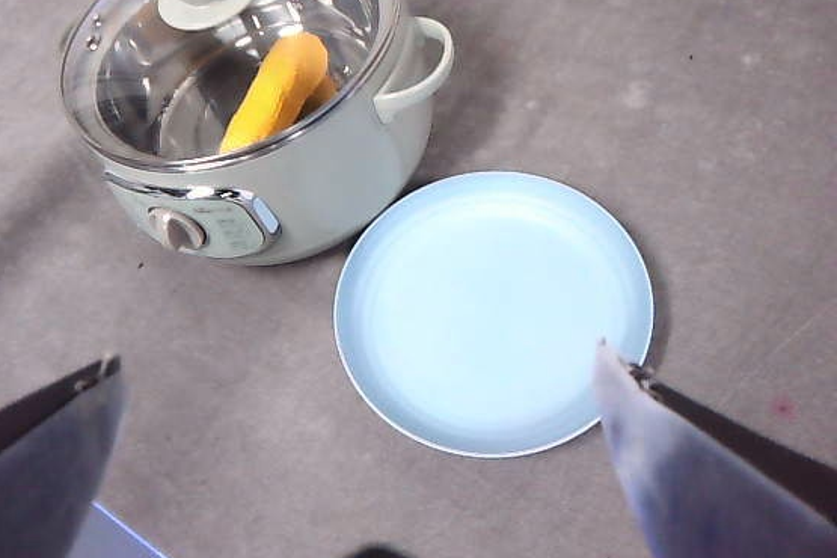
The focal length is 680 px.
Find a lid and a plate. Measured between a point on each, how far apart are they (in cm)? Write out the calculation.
Lid: pixel (168, 49), depth ≈ 52.1 cm
Plate: pixel (480, 296), depth ≈ 45.3 cm
Difference across the image ≈ 29.3 cm
Depth difference = 52.1 - 45.3 = 6.8 cm
Straight-line distance = √(difference across the image² + depth difference²) = √(29.3² + 6.8²) = 30.1 cm
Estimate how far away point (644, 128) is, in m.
0.496
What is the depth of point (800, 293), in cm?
41.1
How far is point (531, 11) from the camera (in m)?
0.583
